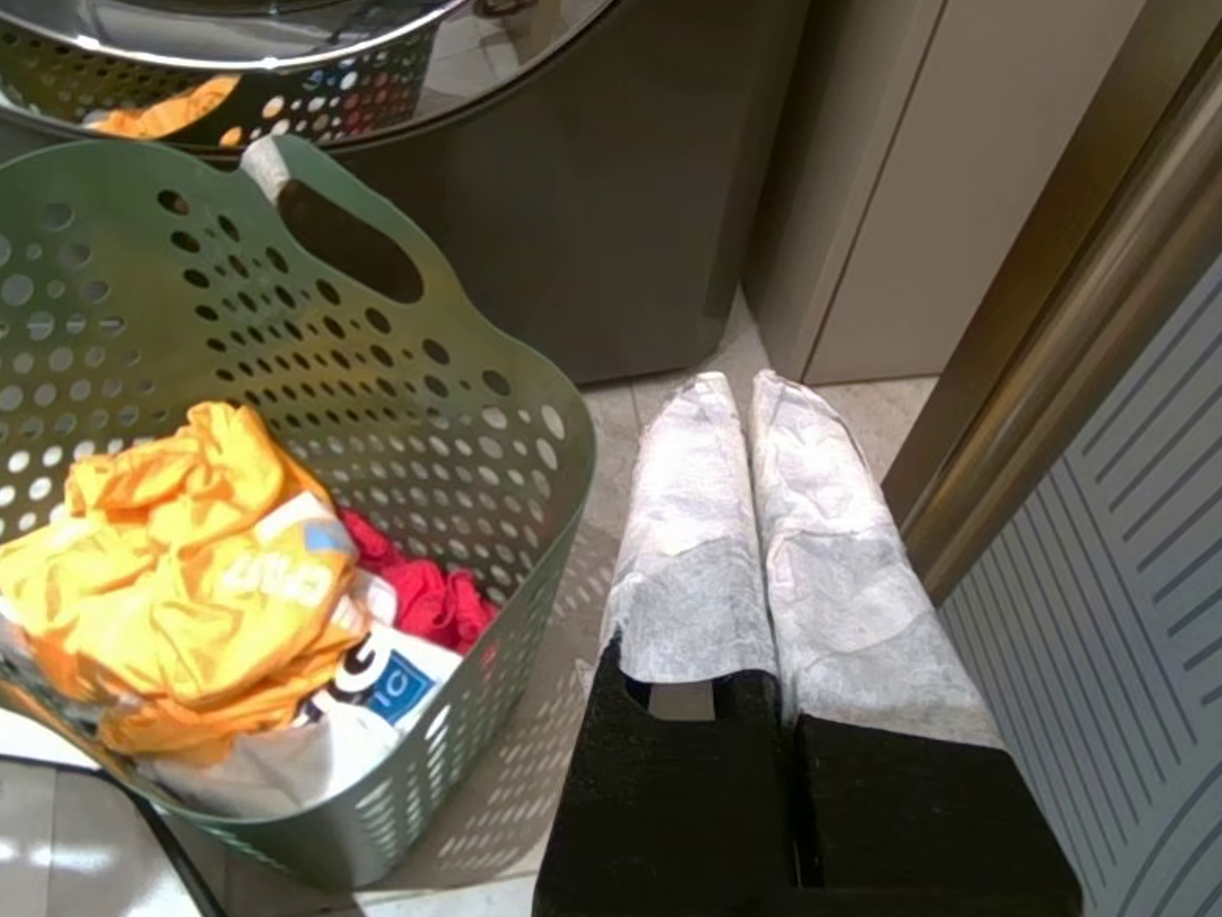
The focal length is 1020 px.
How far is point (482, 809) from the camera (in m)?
0.698
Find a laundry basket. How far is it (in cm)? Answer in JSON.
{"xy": [110, 294], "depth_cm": 64.6}
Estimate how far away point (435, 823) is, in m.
0.688
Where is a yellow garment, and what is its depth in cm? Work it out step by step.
Location: (186, 623)
Endpoints: (39, 669), (332, 511)
Apparent size = sqrt((332 - 39)^2 + (669 - 511)^2) = 333 px
Actual size ≈ 19.9 cm
Depth = focal length * actual size / apparent size = 1020 * 19.9 / 333 = 61.0 cm
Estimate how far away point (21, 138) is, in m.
0.576
